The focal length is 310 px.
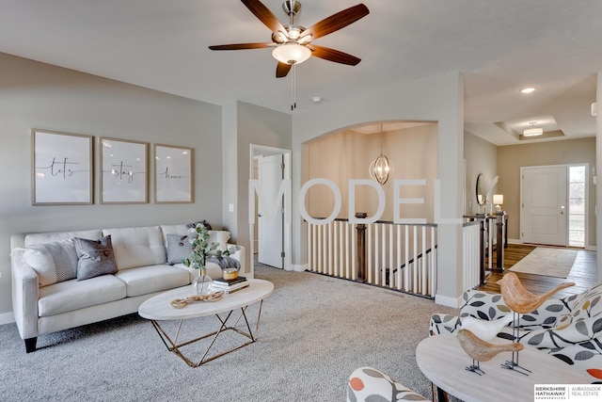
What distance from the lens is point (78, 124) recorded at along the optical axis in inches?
142

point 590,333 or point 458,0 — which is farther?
point 458,0

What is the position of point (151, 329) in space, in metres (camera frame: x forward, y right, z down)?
(3.05, -1.45, 1.25)

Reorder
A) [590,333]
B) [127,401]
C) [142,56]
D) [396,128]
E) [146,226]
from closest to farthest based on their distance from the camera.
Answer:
[590,333]
[127,401]
[142,56]
[146,226]
[396,128]

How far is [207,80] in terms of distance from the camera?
12.7 ft

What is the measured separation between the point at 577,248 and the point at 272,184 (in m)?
7.66

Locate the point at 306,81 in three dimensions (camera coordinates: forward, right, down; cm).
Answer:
(390, 6, -149)

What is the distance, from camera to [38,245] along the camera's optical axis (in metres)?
3.04

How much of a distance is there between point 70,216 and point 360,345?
3.44m

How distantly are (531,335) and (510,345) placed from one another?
66 cm

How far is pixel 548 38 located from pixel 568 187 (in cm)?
675

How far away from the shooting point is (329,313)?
3.45 meters

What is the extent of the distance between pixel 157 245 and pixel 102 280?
35.8 inches

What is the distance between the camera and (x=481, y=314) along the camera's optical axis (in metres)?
2.21

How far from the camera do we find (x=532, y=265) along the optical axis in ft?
19.4

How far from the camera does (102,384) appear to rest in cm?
215

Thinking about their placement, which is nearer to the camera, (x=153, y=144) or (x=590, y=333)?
(x=590, y=333)

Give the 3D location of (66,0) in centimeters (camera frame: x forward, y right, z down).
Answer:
(229, -172, -147)

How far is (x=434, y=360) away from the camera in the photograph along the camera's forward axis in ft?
4.77

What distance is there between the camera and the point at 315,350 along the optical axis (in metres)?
2.59

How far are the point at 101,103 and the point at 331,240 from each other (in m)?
3.77

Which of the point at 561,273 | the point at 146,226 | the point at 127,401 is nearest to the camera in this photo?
the point at 127,401

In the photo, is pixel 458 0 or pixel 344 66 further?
pixel 344 66
